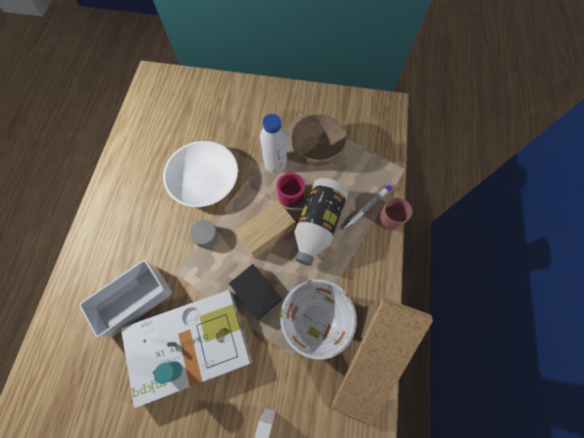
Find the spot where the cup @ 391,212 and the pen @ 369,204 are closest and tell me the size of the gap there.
2 centimeters
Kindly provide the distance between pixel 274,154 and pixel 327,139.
14 centimeters
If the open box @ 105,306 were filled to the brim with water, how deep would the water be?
4 centimeters
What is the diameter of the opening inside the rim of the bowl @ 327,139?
10 centimeters
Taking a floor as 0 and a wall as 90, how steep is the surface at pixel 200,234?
0°
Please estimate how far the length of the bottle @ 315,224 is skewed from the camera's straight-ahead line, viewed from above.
21°
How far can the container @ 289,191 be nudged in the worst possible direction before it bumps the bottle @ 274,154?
3 centimeters
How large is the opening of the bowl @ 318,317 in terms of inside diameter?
11 centimeters
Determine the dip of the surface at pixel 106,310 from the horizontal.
0°
